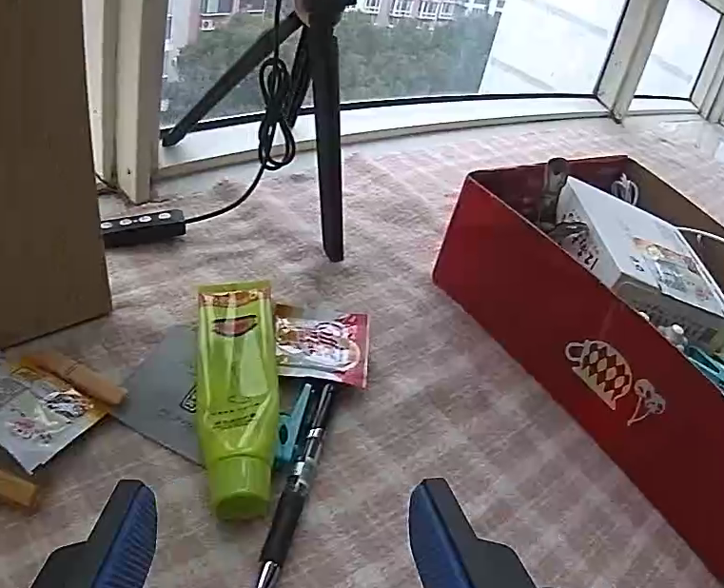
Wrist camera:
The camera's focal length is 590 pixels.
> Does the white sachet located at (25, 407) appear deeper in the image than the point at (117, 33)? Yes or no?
No
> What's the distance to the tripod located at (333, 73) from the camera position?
That's 379 mm.
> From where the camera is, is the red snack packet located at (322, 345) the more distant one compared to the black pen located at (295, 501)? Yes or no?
Yes
